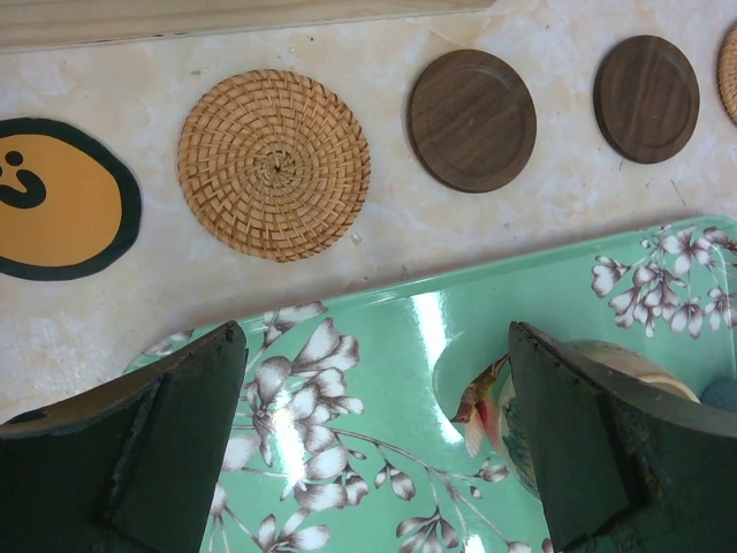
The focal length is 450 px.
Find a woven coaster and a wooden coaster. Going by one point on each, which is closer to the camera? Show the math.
Woven coaster: pixel (274, 161), depth ≈ 25.4 cm
Wooden coaster: pixel (472, 121), depth ≈ 28.4 cm
Depths: 25.4 < 28.4
Answer: woven coaster
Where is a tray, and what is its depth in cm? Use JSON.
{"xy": [347, 457], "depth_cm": 27.3}
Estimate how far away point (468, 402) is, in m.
0.293
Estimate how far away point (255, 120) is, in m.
0.251
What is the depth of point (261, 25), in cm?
25.1
